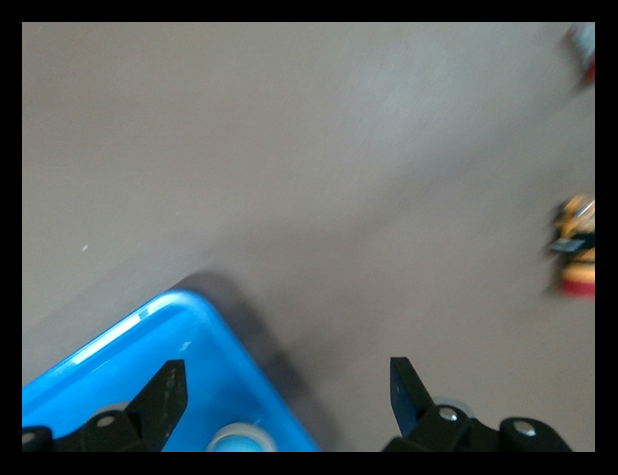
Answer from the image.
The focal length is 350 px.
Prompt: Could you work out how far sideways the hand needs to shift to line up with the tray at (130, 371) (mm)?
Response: left by 158 mm

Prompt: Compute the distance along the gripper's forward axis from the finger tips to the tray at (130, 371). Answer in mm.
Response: approximately 154 mm

